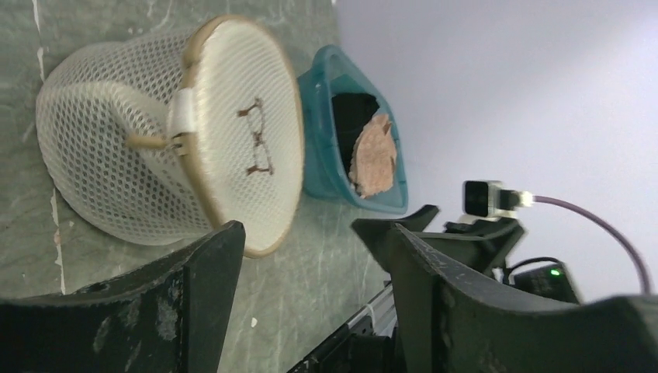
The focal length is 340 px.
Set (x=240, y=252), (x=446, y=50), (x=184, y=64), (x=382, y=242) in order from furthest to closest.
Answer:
(x=446, y=50) > (x=382, y=242) > (x=184, y=64) > (x=240, y=252)

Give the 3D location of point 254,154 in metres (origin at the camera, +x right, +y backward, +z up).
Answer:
(-0.049, -0.224, 0.023)

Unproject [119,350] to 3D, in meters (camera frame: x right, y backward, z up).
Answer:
(-0.039, -0.061, -0.030)

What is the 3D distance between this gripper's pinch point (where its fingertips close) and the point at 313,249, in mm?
356

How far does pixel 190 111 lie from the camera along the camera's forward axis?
0.164 meters

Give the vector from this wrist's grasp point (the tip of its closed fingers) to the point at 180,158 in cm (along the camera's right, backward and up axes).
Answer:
(-6.6, -1.5, 3.2)

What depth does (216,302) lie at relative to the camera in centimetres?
11.3

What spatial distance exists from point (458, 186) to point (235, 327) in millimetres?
549

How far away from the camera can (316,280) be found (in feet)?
1.607

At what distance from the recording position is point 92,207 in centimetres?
22.1

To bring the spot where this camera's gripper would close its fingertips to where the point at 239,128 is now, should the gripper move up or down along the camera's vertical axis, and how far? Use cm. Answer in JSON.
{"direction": "up", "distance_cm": 5.4}

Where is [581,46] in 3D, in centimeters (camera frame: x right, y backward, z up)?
(47.3, -61.8, 26.6)

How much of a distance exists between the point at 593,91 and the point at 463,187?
41.9 centimetres

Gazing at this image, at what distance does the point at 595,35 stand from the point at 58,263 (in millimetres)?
841

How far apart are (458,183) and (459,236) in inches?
17.77

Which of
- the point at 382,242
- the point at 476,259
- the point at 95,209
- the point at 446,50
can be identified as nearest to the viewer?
the point at 95,209

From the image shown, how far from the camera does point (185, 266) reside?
92 mm

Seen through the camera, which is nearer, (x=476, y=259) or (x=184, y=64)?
(x=184, y=64)

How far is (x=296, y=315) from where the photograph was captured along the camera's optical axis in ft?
1.401

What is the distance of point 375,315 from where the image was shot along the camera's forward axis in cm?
65.0

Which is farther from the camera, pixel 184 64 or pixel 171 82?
pixel 171 82

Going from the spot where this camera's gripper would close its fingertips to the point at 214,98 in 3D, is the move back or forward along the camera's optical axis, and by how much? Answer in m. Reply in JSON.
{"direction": "forward", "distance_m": 0.031}

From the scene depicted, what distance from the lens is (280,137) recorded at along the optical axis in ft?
0.882

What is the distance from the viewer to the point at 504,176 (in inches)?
26.51

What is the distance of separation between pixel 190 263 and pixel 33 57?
0.232 m

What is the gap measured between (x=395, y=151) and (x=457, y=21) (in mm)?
312

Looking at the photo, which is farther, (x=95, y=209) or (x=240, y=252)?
(x=95, y=209)
